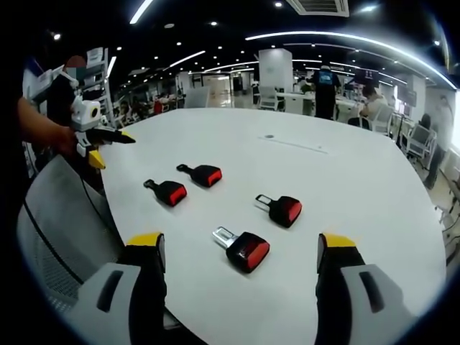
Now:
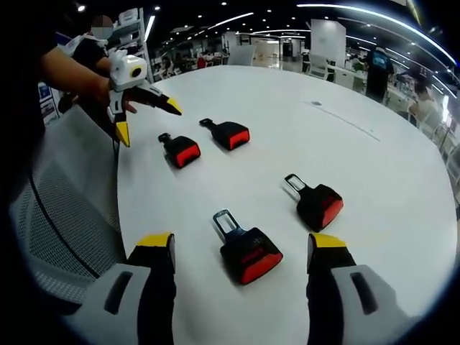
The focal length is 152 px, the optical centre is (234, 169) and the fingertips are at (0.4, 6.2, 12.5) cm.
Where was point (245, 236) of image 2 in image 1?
[240, 239]
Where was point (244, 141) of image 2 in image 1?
[218, 178]
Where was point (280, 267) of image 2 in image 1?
[271, 255]
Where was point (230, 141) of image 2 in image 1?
[208, 180]
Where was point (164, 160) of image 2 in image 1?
[156, 202]
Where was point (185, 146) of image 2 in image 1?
[173, 188]
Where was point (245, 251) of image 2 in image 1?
[243, 246]
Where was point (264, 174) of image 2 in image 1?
[239, 199]
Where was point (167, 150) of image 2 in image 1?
[157, 194]
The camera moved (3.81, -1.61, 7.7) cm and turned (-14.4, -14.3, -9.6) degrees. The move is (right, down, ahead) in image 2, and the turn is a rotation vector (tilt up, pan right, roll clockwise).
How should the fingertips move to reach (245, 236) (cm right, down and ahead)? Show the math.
Match in image 1: (240, 239)
Lens distortion: small
With the camera's turn undone = (240, 239) rotated by (14.4, 14.3, 9.6) degrees = (269, 201)
Parallax in y = 201 - 236 = -35 px
Pixels from centre = 201 - 169 = 32 px
Depth = (focal length * move down - pixels from centre * move ahead) / parallax = (152 * (-1.61) - 32 * 7.7) / (-35) = (-244.72 - 246.4) / (-35) = -491.12 / (-35) = 14.0 cm
Right of the camera: about 1.1 cm
Down from the camera: about 6.7 cm
Offset = (right, down, depth) - fingertips = (1.1, 6.7, 14.0) - (0.4, 6.2, 12.5) = (0.7, 0.5, 1.5) cm
Is that point where the fingertips would close? maybe
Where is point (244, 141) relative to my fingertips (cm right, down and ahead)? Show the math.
Match in image 1: (218, 178)
Lens distortion: small
With the camera's turn undone = (218, 178) rotated by (14.4, 14.3, 9.6) degrees = (258, 140)
Parallax in x = 258 - 244 = 14 px
Pixels from centre = 258 - 234 = 24 px
Depth = (focal length * move right - pixels from centre * move ahead) / parallax = (152 * 3.81 - 24 * 7.7) / 14 = (579.12 - 184.8) / 14 = 394.32 / 14 = 28.2 cm
Right of the camera = (x - centre x) * depth / focal length = (244 - 234) * 28.2 / 152 = 1.9 cm
Down from the camera = (y - centre y) * depth / focal length = (141 - 169) * 28.2 / 152 = -5.2 cm
Offset = (right, down, depth) - fingertips = (1.9, -5.2, 28.2) - (0.4, 6.2, 12.5) = (1.5, -11.4, 15.7) cm
Is that point where the fingertips would close? no
